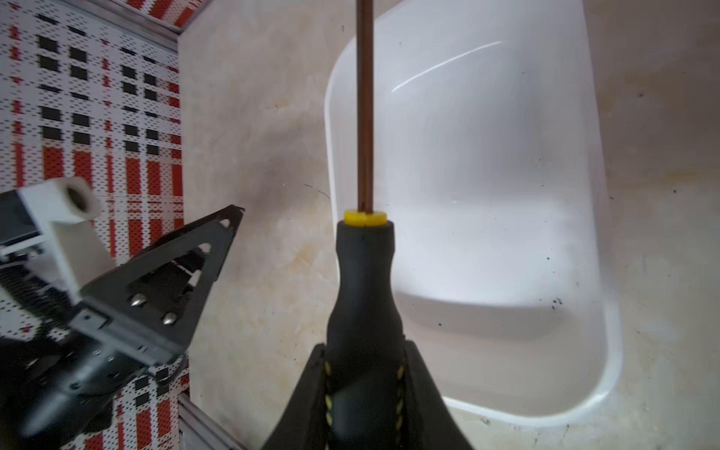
| front-most of point (176, 324), point (345, 259) | Point (345, 259). |
| front-most of point (312, 151), point (115, 430) | Point (312, 151). |
| front-most of point (501, 269), point (423, 316) | Point (501, 269). |
| point (176, 324)–point (531, 326) distance | 0.25 metres. |
